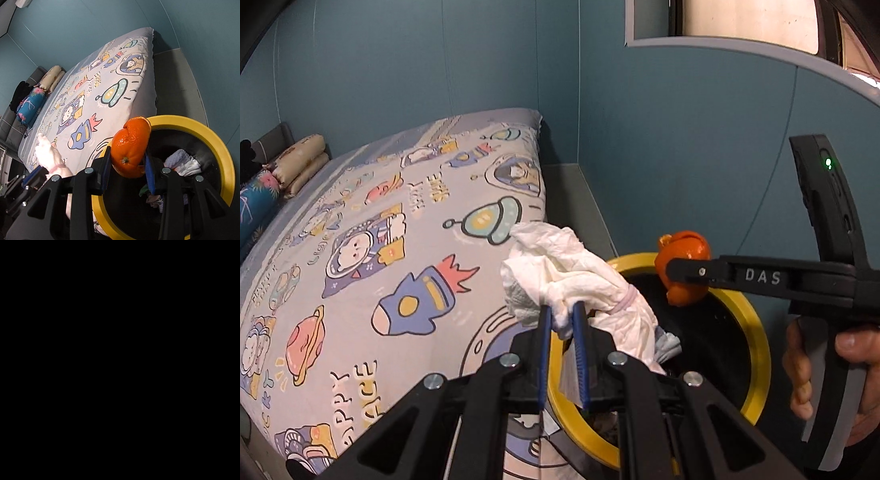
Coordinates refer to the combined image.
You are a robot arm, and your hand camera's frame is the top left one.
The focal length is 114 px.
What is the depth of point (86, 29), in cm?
118.5
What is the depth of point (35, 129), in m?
1.091
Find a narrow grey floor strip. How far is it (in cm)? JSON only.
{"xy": [179, 86], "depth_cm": 92.0}
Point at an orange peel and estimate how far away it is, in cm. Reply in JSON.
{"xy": [130, 146], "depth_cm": 9.9}
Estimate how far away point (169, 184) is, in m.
0.060
